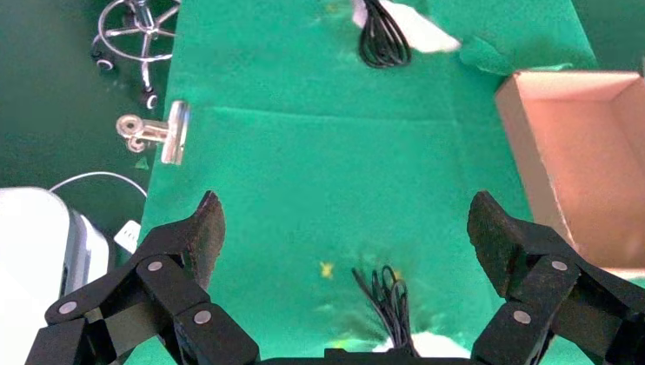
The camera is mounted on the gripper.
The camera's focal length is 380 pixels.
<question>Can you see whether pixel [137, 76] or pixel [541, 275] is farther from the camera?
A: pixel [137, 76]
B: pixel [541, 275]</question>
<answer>A</answer>
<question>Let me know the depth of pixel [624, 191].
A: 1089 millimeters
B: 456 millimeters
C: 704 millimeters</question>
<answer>B</answer>
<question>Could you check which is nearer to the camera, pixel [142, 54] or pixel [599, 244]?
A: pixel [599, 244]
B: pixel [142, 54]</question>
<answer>A</answer>
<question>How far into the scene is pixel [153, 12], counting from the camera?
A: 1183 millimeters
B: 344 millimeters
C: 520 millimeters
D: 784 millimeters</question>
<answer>A</answer>
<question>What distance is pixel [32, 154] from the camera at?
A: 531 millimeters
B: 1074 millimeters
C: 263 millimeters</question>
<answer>B</answer>
